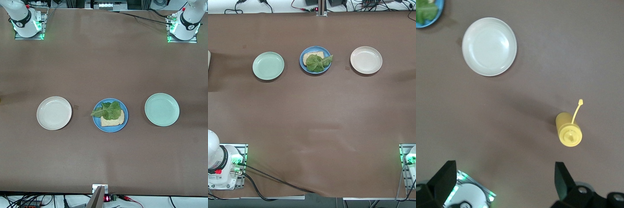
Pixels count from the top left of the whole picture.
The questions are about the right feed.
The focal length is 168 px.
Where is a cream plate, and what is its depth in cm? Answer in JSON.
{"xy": [489, 46], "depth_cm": 60.9}
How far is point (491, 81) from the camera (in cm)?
63.7
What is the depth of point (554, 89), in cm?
60.5
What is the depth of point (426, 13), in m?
0.60
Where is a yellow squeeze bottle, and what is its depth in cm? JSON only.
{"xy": [569, 130], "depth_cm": 45.6}
